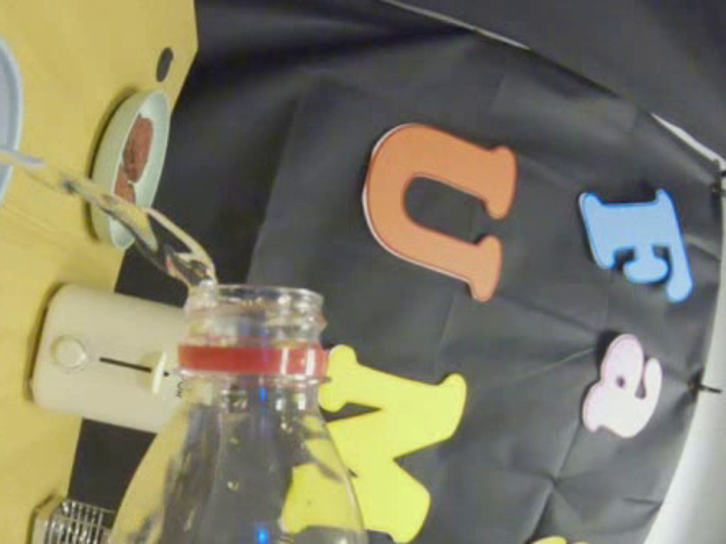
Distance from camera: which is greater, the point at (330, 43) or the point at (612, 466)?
the point at (612, 466)
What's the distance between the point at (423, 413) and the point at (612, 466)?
56.2 cm
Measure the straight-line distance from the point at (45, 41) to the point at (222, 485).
39.7 cm
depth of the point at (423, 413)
91.4 cm
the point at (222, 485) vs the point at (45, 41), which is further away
the point at (45, 41)
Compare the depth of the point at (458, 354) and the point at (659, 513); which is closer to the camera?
the point at (458, 354)
